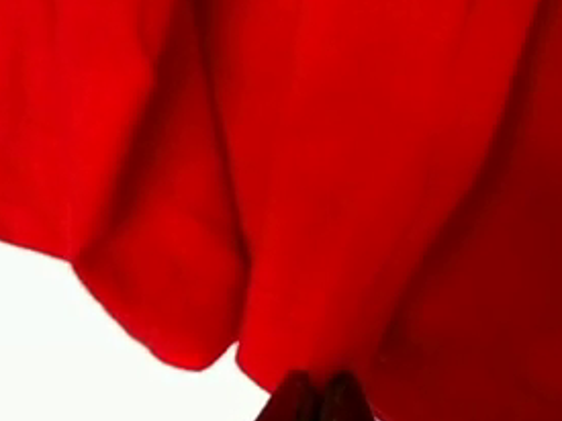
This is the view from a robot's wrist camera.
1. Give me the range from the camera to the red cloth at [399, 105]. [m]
Estimated at 0.130 m.
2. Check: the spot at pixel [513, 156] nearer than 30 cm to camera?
yep
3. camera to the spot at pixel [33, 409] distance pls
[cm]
25.3 cm.
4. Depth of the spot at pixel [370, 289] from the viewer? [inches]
Close to 5.7 in.
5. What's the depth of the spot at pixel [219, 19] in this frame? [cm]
Looks like 15.0 cm.
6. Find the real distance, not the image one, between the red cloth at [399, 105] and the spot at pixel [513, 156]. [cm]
I'd say 2.1 cm.
